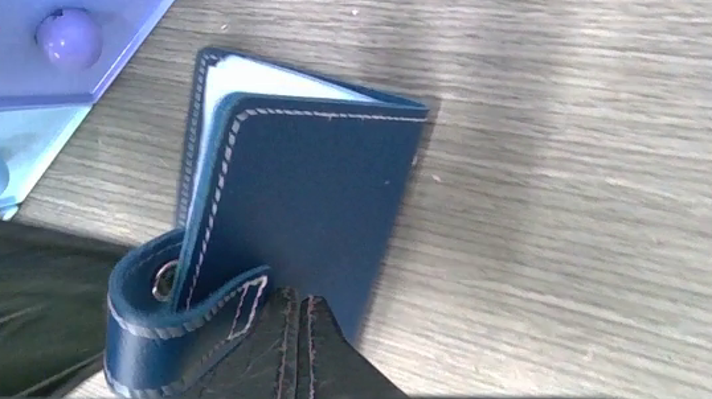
With the gripper opened to 4 cm, will the small purple ball @ (68, 33) fit between the fingers? Reply YES or NO.
YES
Could you figure out which of the card holder @ (302, 139) and the small purple ball @ (68, 33) is farther away?
small purple ball
Let me check the distance from the card holder @ (302, 139) to the small purple ball @ (68, 33). I need it in centimeters. Round it.
9
